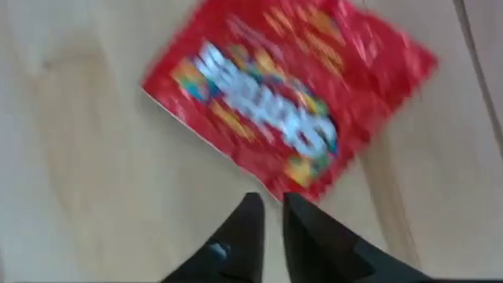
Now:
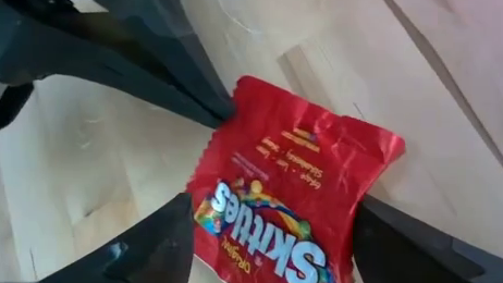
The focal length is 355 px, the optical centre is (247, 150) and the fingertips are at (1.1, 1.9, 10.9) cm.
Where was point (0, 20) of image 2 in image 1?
out of view
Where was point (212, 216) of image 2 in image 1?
[198, 79]
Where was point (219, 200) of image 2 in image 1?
[208, 65]
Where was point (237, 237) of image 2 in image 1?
[235, 105]
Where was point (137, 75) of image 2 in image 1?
out of view
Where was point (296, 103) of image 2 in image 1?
out of view
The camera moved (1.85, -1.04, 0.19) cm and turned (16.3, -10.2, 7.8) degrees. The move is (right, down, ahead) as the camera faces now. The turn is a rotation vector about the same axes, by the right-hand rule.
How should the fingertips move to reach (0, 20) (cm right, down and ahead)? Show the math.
Match in image 1: out of view, so can't triangulate
Estimated depth ≈ 11.6 cm
Right of the camera = (x - centre x) * depth / focal length = (0 - 247) * 11.6 / 355 = -8.1 cm
Down from the camera = (y - centre y) * depth / focal length = (20 - 150) * 11.6 / 355 = -4.2 cm
From the fingertips = (right, down, depth) - fingertips = (-8.1, -4.2, 11.6) - (1.1, 1.9, 10.9) = (-9.2, -6.1, 0.7) cm
Would the fingertips close on that exact spot? no
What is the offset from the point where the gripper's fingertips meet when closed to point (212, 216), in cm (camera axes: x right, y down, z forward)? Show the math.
Match in image 1: (198, 79)
Lens distortion: small
With the camera's turn undone = (198, 79) rotated by (-16.3, 10.2, -7.8) degrees = (260, 184)
Shift in x = 260 - 212 = 48 px
Pixels from centre = 260 - 247 = 13 px
Depth = (focal length * move right - pixels from centre * move ahead) / shift = (355 * 1.85 - 13 * 0.19) / 48 = (656.75 - 2.47) / 48 = 654.28 / 48 = 13.6 cm
Right of the camera = (x - centre x) * depth / focal length = (212 - 247) * 13.6 / 355 = -1.3 cm
Down from the camera = (y - centre y) * depth / focal length = (216 - 150) * 13.6 / 355 = 2.5 cm
From the fingertips = (right, down, depth) - fingertips = (-1.3, 2.5, 13.6) - (1.1, 1.9, 10.9) = (-2.4, 0.6, 2.7) cm
Would the fingertips close on that exact spot? no
